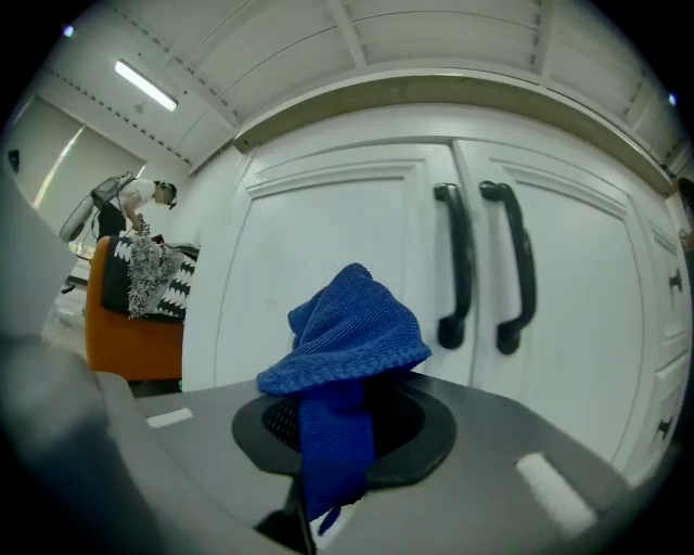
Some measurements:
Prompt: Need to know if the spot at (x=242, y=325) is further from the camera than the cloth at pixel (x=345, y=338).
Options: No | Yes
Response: Yes

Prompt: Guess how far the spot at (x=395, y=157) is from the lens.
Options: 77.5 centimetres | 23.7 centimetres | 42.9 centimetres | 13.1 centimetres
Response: 13.1 centimetres

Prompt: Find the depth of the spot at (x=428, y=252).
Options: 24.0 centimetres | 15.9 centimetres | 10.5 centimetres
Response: 10.5 centimetres

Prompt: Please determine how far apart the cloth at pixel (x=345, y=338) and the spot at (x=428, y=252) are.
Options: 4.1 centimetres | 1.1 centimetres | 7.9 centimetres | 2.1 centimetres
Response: 7.9 centimetres

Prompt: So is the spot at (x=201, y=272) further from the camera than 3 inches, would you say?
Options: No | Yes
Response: Yes

